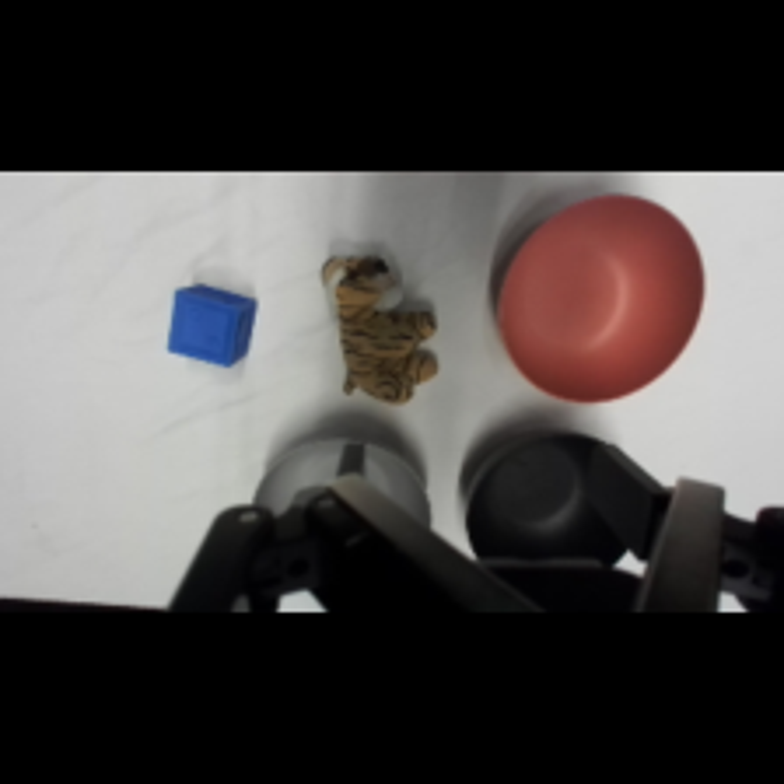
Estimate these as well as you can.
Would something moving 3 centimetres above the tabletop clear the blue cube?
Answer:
No
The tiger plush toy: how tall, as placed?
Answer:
Approximately 8.2 centimetres
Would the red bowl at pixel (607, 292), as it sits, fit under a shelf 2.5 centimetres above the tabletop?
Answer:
No
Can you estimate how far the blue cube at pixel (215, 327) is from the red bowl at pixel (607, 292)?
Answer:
Approximately 37.0 centimetres
